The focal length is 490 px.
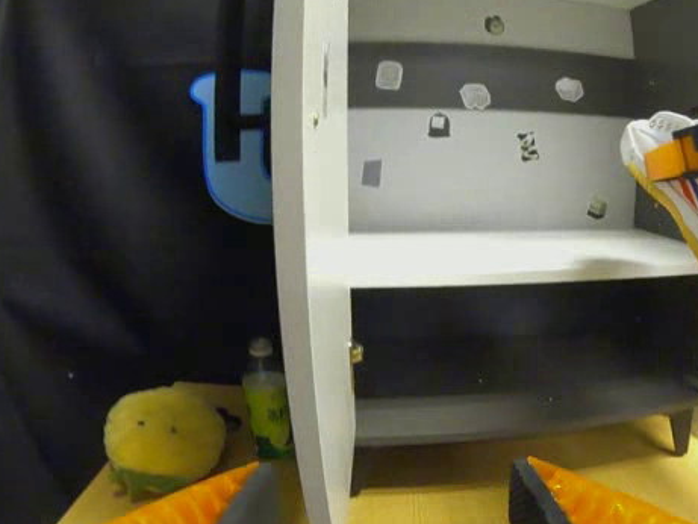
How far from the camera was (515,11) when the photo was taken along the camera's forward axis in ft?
2.10

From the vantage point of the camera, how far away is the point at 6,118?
732mm

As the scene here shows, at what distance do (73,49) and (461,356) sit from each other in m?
0.93

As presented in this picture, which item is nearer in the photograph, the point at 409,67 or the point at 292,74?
the point at 292,74

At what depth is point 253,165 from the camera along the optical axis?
0.81 metres

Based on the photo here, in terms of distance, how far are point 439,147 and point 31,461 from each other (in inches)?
41.73

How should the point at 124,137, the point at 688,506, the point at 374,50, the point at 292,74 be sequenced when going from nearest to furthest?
the point at 292,74, the point at 688,506, the point at 374,50, the point at 124,137

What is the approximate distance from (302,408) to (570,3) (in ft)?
2.59

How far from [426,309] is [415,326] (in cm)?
3.5

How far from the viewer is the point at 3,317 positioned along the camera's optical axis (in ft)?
2.56

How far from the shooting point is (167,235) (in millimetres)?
813

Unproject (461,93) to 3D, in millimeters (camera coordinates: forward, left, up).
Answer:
(674, -166, 289)

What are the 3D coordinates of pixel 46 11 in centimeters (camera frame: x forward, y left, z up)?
(70.5, 62.7, 55.5)

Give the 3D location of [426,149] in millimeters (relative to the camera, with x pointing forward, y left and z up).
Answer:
(696, -114, 191)

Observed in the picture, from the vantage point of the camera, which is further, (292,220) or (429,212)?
(429,212)

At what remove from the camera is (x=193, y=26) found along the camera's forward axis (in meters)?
0.74

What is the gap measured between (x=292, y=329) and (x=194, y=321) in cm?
68.4

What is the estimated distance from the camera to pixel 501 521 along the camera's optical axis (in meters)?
0.47

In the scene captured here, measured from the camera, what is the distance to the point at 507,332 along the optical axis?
747mm

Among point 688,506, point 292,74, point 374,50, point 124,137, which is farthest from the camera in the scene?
point 124,137

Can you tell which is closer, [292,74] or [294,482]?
[292,74]

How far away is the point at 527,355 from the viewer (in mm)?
662

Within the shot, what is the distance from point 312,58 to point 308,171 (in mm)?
65
